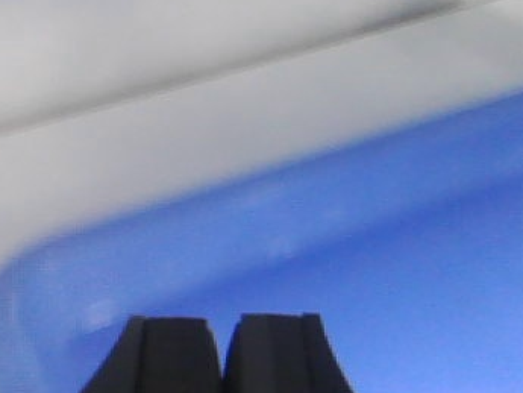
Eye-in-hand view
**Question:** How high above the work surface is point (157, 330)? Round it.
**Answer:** approximately 14 centimeters

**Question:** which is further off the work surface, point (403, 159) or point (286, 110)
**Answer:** point (403, 159)

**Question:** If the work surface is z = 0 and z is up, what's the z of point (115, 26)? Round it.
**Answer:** approximately 4 centimeters

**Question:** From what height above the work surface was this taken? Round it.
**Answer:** approximately 22 centimeters

